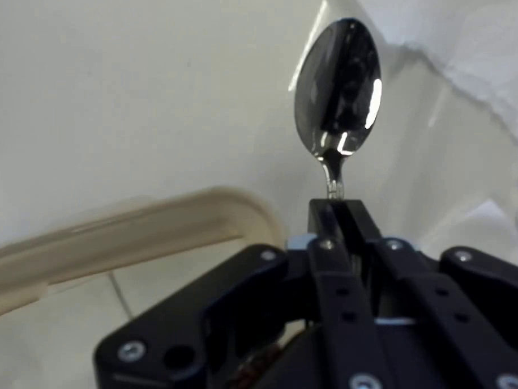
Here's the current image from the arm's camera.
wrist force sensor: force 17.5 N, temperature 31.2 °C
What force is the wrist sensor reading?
17.5 N

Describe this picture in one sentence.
A black gripper holds a shiny metal spoon over a pale surface, with a beige, rounded-cornered rim at the lower left and white, paper-like material at the upper right.

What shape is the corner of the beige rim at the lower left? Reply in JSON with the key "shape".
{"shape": "rounded"}

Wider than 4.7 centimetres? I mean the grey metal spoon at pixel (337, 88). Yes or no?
No

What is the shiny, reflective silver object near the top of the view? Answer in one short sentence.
It is a metal spoon.

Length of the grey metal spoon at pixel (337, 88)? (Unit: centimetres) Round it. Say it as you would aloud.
Five centimetres

